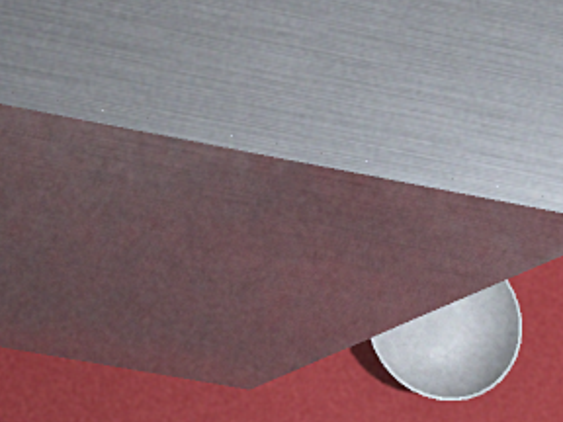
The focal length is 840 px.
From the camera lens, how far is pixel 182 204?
29.1 cm

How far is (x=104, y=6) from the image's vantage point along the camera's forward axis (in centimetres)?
24.2

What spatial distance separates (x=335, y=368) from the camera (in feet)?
2.805

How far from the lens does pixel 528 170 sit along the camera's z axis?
25.6 centimetres

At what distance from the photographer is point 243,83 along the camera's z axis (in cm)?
24.5

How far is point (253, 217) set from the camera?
0.972ft

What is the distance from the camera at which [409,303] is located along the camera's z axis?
1.274 feet
